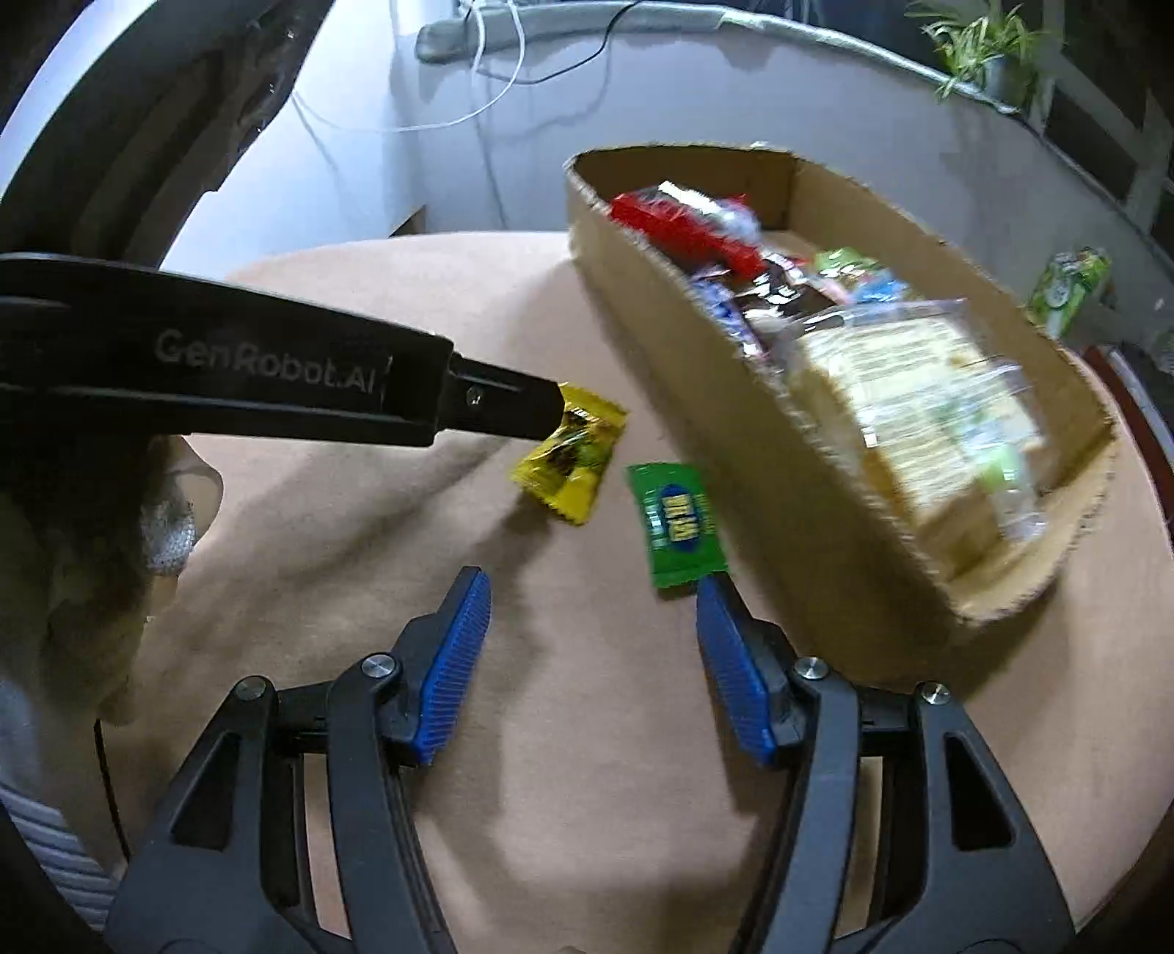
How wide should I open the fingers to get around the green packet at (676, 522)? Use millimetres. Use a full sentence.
Measured across, the green packet at (676, 522) comes to 23 millimetres.
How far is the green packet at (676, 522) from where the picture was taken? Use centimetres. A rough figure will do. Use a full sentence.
Along the camera's viewing axis, the green packet at (676, 522) is 14 centimetres out.
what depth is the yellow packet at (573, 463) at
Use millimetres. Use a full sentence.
From the viewpoint of this photo, the yellow packet at (573, 463) is 152 millimetres away.
